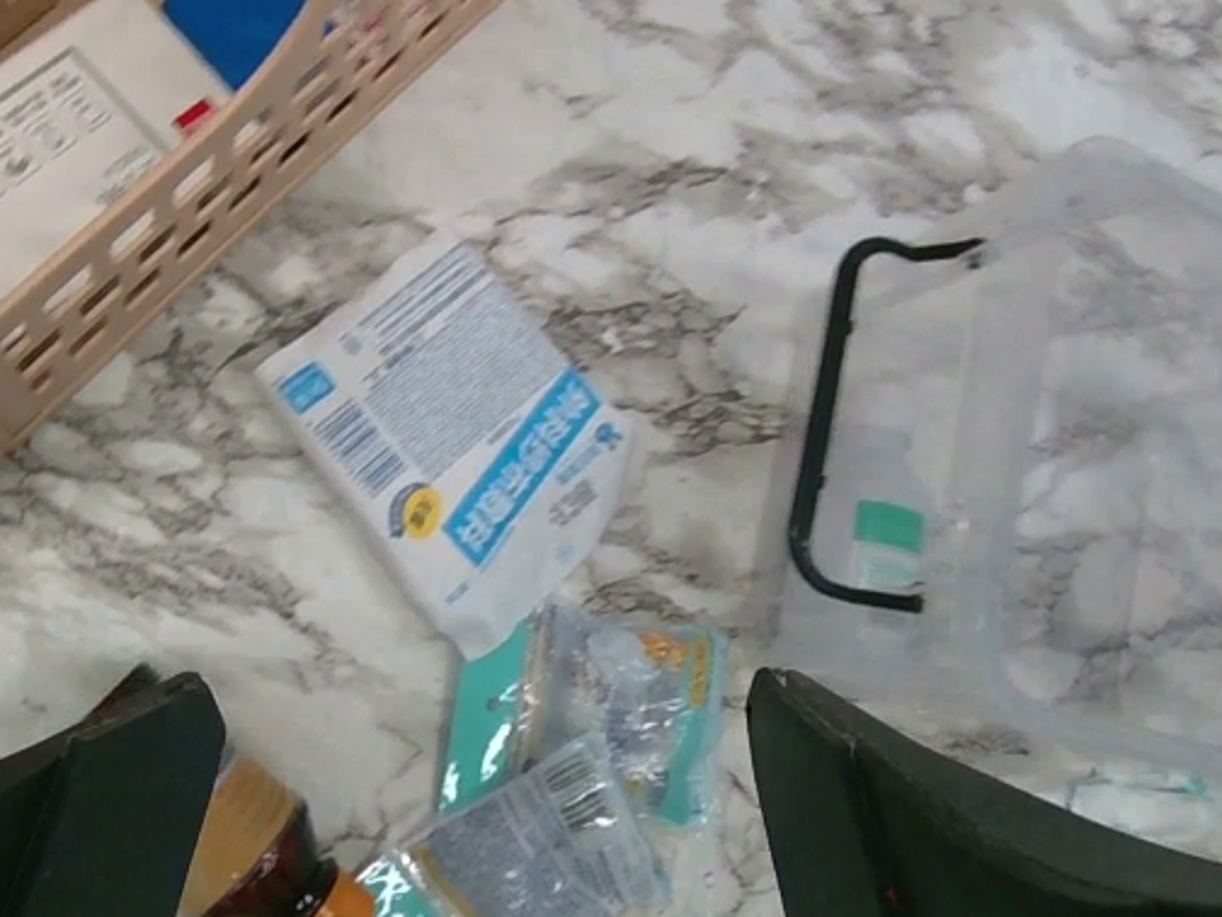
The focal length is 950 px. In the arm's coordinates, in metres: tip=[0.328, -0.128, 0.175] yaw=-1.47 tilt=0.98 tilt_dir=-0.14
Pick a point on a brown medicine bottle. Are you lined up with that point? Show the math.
Brown medicine bottle: pixel (258, 864)
Where the gripper would land if it went straight down: (331, 661)
Gap right in the picture ≈ -0.025 m
Gap up in the picture ≈ -0.053 m
Picture right, in the arm's axes = (cos(yaw), sin(yaw)) = (cos(-1.47), sin(-1.47)) = (0.101, -0.995)
Picture up, in the arm's axes = (-sin(yaw), cos(yaw)) = (0.995, 0.101)
Move = gap right × picture right + gap up × picture up = -0.025 × (0.101, -0.995) + (-0.053) × (0.995, 0.101) = (-0.055, 0.020) m
Goal = tip + move = (0.328, -0.128) + (-0.055, 0.020) = (0.273, -0.108) m
Length of the move = √((-0.055)² + 0.020²) = 0.059 m
Lined up (within 0.02 m)? 0.059 ≥ 0.02, so no
